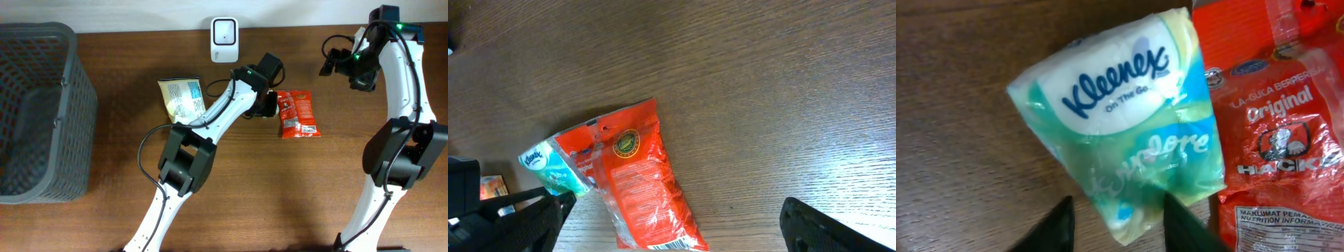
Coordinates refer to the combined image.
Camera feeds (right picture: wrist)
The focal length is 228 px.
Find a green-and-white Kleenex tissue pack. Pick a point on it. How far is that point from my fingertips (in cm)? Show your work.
Where the fingertips would meet: pixel (1119, 206), depth ~ 9.5 cm
Green-and-white Kleenex tissue pack: pixel (1120, 105), depth ~ 6.5 cm
Ahead = object depth - fingertip depth = 6.5 - 9.5 = -3.0 cm
Right of the fingertips ~ 0.1 cm
Down from the fingertips ~ -4.0 cm
Total distance = sqrt(ahead**2 + right**2 + down**2) = sqrt((-3.0)**2 + 0.1**2 + (-4.0)**2) = 5.0 cm
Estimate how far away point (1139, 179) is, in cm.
7.9
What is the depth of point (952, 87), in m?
0.081
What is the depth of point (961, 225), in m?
0.095
